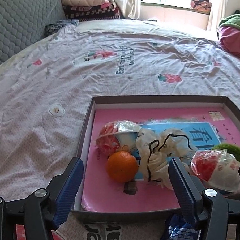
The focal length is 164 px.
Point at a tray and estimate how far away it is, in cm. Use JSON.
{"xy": [127, 213], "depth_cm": 14.3}
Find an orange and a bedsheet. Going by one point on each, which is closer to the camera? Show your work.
Orange: at (122, 166), depth ≈ 18.9 cm
Bedsheet: at (24, 100), depth ≈ 33.6 cm
Compare the depths: 18.9 < 33.6
Closer to the camera: orange
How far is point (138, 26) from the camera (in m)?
1.14
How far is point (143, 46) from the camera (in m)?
0.65
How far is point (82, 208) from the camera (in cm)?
16.9
